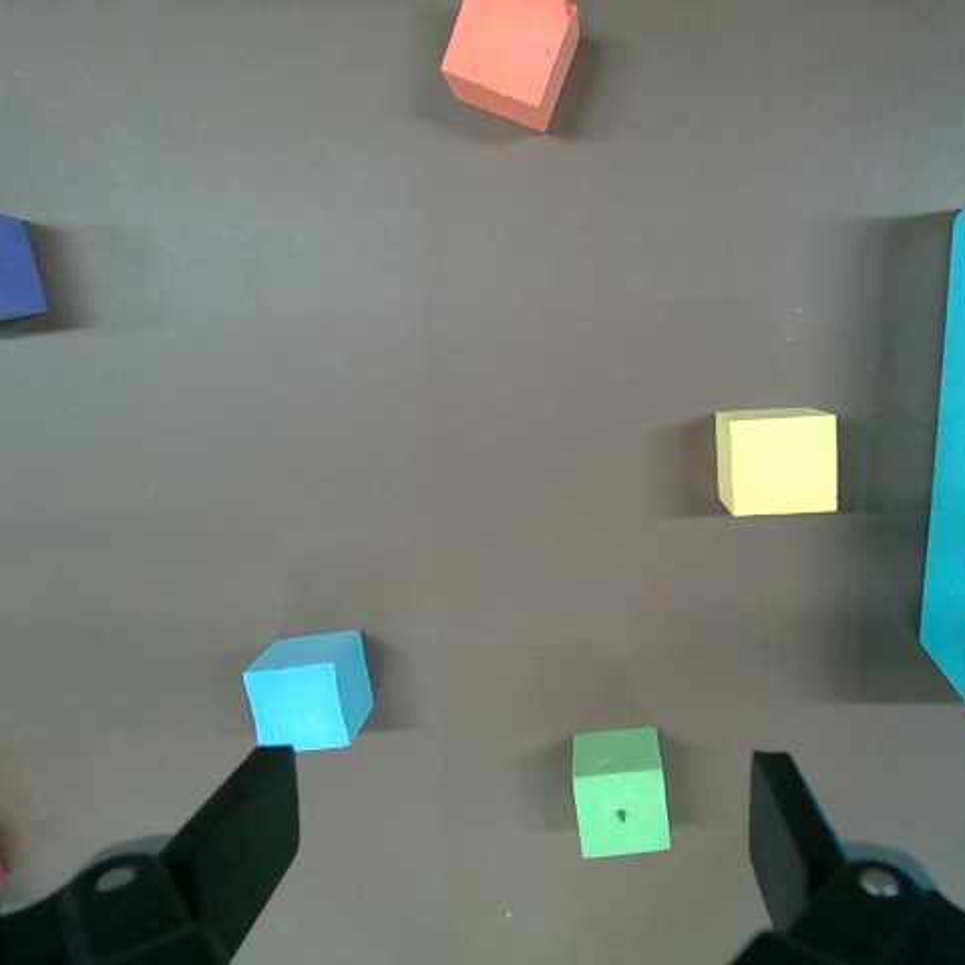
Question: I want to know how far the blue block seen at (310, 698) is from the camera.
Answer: about 49.9 centimeters

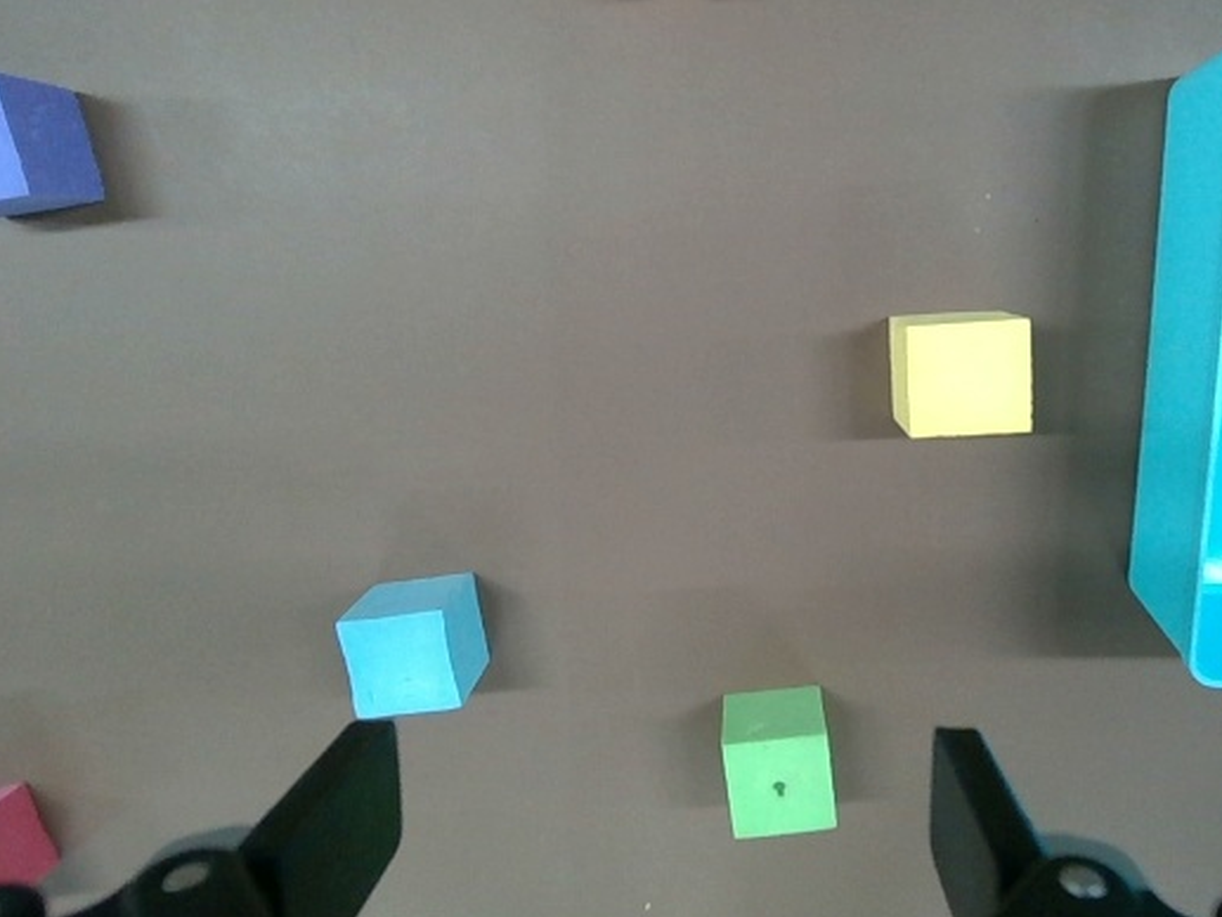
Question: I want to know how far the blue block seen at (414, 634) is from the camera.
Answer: about 50.1 centimeters

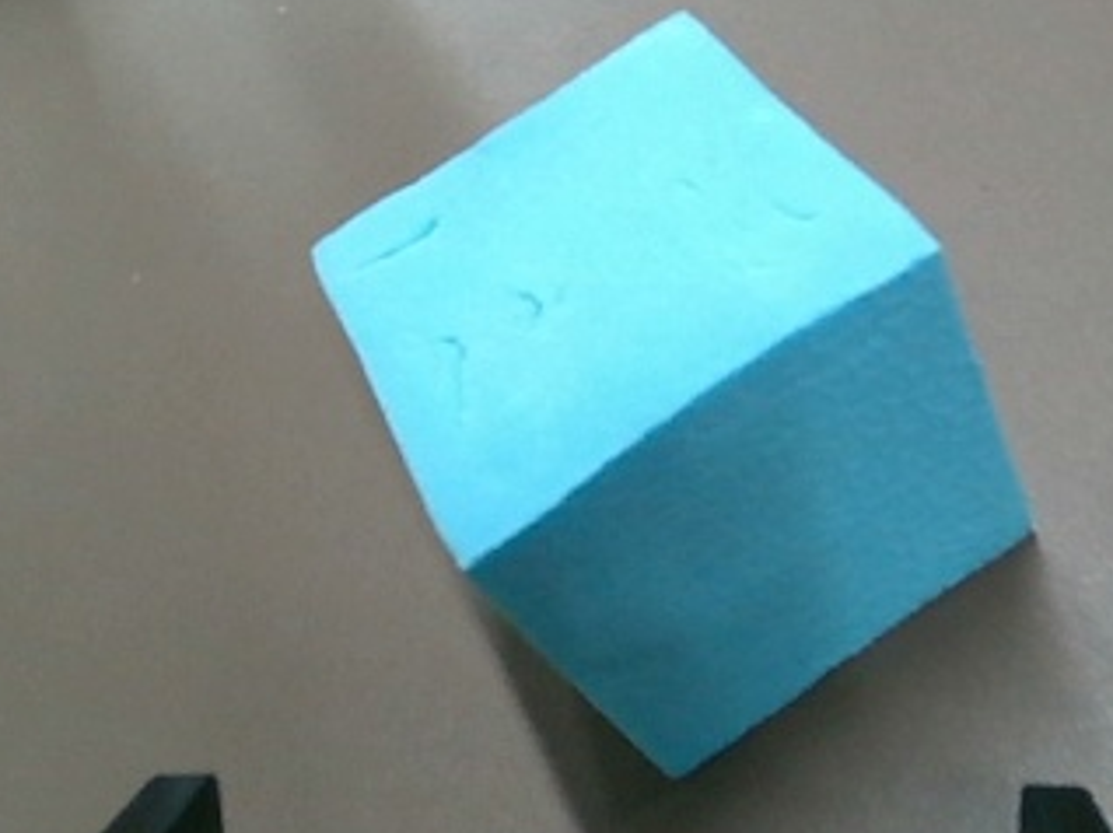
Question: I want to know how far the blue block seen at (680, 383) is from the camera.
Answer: about 14.3 centimeters

